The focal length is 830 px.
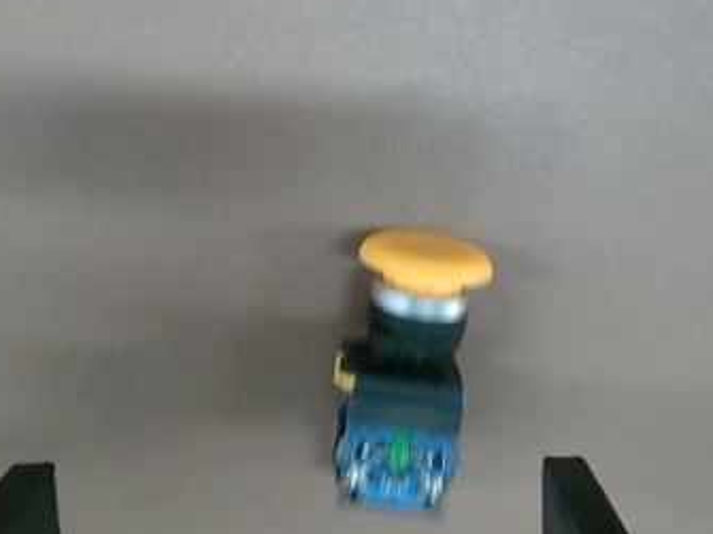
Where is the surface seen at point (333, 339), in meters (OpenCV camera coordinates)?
(-0.007, 0.022, 0.265)

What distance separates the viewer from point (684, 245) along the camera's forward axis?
25.7cm

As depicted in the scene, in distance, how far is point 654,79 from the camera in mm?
245

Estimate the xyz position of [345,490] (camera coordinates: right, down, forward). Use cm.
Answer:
(-0.3, 6.4, 24.8)

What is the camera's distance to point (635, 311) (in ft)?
0.861

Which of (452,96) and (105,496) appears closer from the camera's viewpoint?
(452,96)

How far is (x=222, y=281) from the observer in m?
0.260

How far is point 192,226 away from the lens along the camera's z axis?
0.840 feet

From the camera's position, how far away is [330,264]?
0.259 meters

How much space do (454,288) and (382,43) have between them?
0.076 m

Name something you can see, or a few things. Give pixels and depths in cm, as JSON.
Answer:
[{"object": "button", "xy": [409, 373], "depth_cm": 24.4}]

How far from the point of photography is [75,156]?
0.251 m

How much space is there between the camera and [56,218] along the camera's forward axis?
0.839ft

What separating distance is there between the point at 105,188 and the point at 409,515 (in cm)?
14.4

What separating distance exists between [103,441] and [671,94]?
0.688ft

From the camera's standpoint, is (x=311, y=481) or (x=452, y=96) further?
(x=311, y=481)

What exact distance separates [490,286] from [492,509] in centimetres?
7.5
